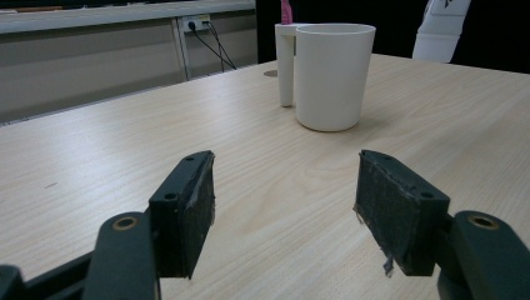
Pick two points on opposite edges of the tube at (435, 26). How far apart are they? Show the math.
Actual size ≈ 2.8 cm
Opposite edges: (422, 23), (460, 34)
Size in the image = sqrt((460 - 422)^2 + (34 - 23)^2) = 40 px
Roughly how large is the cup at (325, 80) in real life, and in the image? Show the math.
Actual size ≈ 11.7 cm
Opposite edges: (325, 24), (325, 130)
Size in the image = 130 - 24 = 106 px
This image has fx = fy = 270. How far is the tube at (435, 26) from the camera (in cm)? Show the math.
Depth = focal length * actual size / size in the image = 270 * 2.8 / 40 = 18.9 cm
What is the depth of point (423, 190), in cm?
7.1
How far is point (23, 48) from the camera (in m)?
1.089
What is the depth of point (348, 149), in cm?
25.4
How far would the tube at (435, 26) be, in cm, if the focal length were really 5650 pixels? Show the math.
Depth = focal length * actual size / size in the image = 5650 * 2.8 / 40 = 395.5 cm
